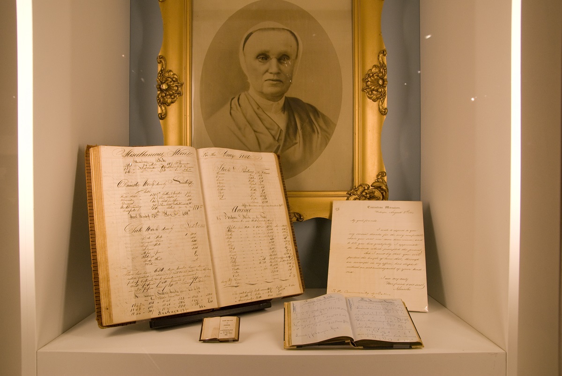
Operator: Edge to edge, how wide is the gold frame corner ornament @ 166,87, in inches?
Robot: 2.4 inches
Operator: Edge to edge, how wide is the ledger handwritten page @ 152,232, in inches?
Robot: 8.1 inches
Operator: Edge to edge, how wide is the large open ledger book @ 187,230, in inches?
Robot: 15.6 inches
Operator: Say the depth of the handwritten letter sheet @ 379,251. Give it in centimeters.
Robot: 102.9 centimeters
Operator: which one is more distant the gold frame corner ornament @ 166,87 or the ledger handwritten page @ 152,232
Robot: the gold frame corner ornament
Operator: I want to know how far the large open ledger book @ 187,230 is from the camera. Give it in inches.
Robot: 35.2 inches
